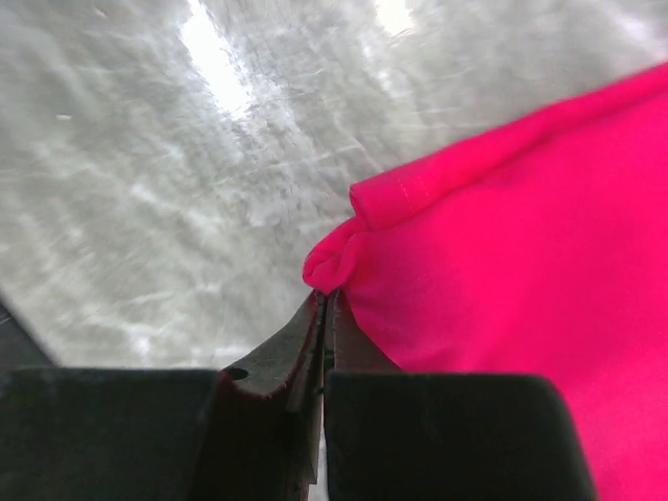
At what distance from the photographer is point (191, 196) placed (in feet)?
0.59

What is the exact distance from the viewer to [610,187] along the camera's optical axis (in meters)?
0.16

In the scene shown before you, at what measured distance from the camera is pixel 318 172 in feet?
0.57

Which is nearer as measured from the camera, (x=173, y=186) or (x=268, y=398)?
(x=268, y=398)

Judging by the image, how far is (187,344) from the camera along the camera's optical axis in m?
0.21

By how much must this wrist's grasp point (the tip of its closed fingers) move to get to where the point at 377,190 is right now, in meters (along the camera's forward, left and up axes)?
(0.009, -0.019, 0.041)

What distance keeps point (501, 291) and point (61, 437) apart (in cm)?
16.7

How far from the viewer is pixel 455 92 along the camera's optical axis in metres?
0.16

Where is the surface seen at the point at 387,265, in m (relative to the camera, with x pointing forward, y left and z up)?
(0.163, -0.018, -0.007)

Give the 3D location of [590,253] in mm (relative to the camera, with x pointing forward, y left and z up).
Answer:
(169, -103, -2)

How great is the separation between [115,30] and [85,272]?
0.357ft

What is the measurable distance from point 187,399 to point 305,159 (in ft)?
0.49

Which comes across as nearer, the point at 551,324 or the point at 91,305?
the point at 551,324

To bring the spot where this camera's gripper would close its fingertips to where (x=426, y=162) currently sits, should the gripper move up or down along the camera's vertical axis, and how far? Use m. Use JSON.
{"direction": "up", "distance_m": 0.052}

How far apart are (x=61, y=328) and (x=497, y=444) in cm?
23.5

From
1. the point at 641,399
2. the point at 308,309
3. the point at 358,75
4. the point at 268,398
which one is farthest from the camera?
the point at 641,399

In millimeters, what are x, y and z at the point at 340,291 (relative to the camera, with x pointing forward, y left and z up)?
(147, 1, -15)

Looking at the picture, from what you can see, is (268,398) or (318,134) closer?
(268,398)

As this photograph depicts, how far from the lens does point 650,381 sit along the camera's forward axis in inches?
7.25

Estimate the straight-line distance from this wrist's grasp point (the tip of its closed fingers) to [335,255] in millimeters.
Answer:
19

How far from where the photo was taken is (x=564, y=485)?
29 mm

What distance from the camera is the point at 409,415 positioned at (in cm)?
3.2

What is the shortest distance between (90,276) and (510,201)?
0.19 metres

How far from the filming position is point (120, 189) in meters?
0.18

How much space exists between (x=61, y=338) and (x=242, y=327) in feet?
0.31

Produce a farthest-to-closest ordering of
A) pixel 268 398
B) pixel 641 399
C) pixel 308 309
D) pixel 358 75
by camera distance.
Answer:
pixel 641 399, pixel 358 75, pixel 308 309, pixel 268 398

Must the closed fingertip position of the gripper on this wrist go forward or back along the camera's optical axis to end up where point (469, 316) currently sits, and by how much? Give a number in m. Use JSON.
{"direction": "forward", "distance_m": 0.024}
